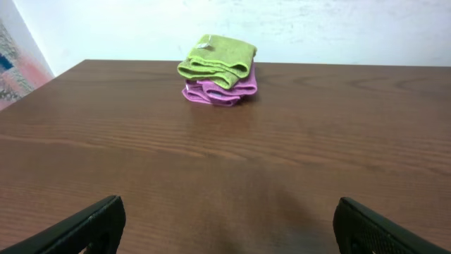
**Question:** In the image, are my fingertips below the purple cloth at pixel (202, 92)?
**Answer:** Yes.

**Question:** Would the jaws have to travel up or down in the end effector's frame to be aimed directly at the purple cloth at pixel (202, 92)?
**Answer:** down

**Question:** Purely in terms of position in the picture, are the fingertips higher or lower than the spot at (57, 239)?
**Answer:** Higher.

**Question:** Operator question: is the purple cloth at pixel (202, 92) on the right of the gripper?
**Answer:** No.

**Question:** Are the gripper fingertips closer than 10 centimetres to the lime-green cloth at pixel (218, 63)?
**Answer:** No.

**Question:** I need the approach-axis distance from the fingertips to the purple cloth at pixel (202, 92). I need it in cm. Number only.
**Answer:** 34.2

